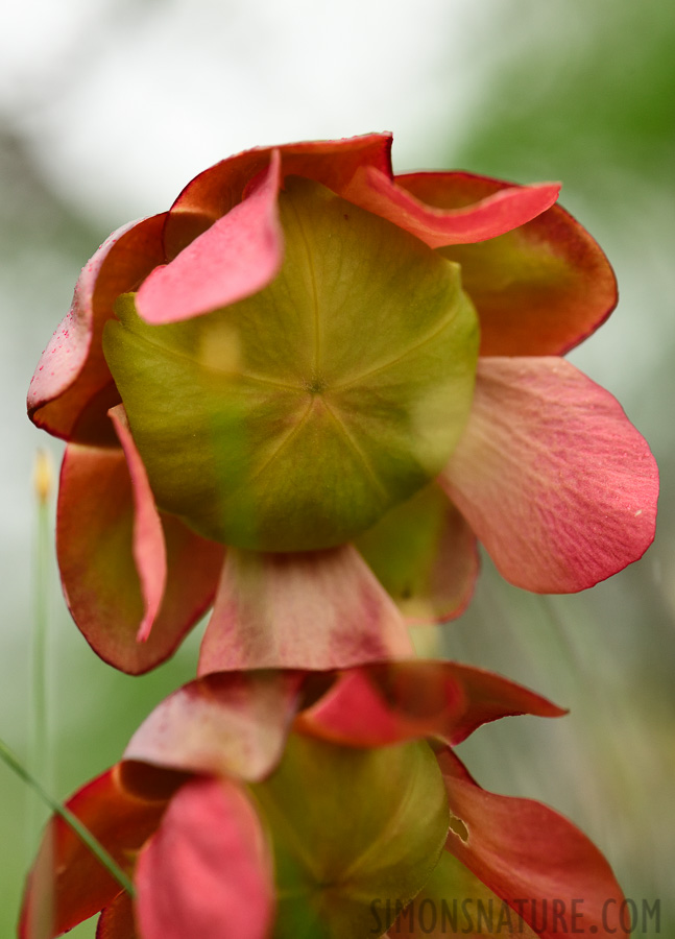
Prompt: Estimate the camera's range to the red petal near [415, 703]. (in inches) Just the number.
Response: 4.8

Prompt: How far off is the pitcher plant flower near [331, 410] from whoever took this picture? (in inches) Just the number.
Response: 5.6

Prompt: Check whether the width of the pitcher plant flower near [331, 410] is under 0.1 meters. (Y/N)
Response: Y

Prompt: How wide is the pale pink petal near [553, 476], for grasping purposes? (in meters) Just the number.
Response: 0.019

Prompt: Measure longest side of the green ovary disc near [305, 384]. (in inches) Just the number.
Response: 1.4

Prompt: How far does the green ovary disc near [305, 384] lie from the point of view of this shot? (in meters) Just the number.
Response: 0.141

